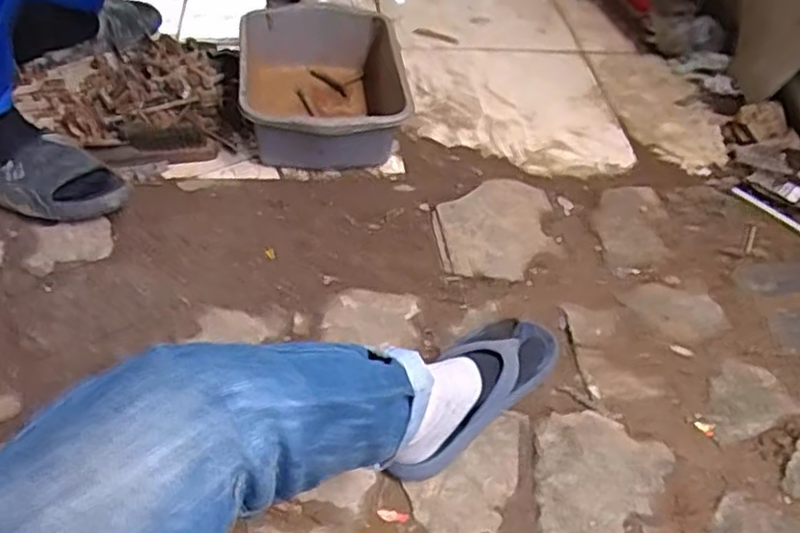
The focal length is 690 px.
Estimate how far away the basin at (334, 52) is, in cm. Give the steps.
Endpoints: (239, 88), (408, 88)
Physical span ≈ 28.9 cm
Apparent span = 408 - 239 = 169 px
Depth = focal length · physical span / apparent span = 690 · 28.9 / 169 = 118.0 cm
